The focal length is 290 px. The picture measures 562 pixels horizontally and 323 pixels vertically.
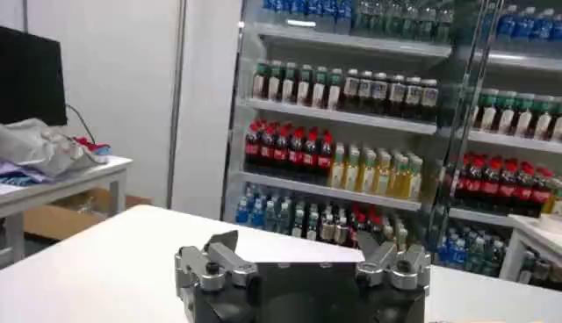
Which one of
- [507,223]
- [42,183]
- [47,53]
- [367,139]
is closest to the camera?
[42,183]

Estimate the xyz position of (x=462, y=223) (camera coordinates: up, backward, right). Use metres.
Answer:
(-0.301, -1.486, 0.932)

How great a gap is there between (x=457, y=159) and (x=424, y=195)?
218mm

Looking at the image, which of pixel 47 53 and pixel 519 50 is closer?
pixel 47 53

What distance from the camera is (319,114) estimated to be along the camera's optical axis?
4.411 feet

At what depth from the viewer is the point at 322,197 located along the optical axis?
1.61 m

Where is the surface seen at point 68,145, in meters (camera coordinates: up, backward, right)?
(0.063, -0.906, -0.671)

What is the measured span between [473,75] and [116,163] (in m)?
1.41

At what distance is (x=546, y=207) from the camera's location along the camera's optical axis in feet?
4.24

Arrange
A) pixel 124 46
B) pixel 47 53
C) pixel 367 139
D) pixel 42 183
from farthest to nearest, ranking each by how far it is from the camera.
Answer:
1. pixel 124 46
2. pixel 367 139
3. pixel 47 53
4. pixel 42 183

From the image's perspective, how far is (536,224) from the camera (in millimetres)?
1058

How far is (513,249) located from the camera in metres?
1.13

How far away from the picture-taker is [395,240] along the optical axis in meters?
1.39

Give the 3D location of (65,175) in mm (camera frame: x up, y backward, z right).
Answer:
(-30, -861, -648)

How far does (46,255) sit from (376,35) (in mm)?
1415

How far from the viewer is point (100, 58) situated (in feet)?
6.92

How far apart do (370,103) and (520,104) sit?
2.111 ft

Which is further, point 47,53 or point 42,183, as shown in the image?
point 47,53

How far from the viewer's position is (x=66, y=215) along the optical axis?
5.670 feet

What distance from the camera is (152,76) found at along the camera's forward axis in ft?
6.78

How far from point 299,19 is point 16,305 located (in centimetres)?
138.6

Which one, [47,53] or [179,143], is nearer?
[47,53]

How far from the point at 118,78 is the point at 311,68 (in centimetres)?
154.2
